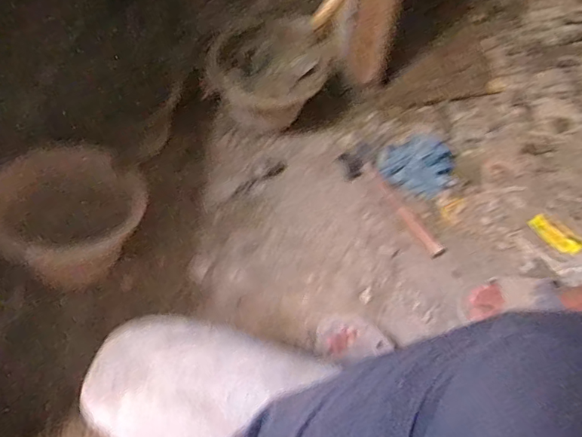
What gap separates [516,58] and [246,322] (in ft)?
3.306

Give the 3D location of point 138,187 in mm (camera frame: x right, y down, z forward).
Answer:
(-273, -56, 832)

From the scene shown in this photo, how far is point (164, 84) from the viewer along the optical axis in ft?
3.314

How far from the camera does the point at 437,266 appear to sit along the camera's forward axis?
95.0 cm

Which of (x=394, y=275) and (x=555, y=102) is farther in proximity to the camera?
(x=555, y=102)

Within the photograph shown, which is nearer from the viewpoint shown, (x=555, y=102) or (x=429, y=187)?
(x=429, y=187)

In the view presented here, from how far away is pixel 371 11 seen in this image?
43.51 inches

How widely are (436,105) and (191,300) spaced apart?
31.54 inches

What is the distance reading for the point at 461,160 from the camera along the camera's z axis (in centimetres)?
108.0

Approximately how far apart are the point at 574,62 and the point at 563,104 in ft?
0.463

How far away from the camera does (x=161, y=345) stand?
49.9 centimetres

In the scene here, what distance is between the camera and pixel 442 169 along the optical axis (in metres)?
1.041

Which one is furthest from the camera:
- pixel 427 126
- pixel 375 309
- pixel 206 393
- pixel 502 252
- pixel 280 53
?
pixel 427 126

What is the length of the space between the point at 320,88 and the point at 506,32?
0.635 meters

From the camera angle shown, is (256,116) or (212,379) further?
(256,116)

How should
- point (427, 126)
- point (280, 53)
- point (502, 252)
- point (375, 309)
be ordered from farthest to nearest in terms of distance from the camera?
point (427, 126), point (280, 53), point (502, 252), point (375, 309)

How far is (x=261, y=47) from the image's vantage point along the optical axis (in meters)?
1.067

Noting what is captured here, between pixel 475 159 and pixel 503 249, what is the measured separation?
0.229 m

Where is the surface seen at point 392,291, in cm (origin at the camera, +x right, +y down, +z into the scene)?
(18.9, 13.8, 89.2)

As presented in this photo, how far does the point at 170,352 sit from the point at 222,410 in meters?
0.082

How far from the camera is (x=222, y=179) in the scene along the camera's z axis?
1016 mm

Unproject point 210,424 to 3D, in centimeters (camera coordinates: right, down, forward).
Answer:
(-7.9, 20.2, 46.0)

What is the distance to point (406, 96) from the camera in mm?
1220
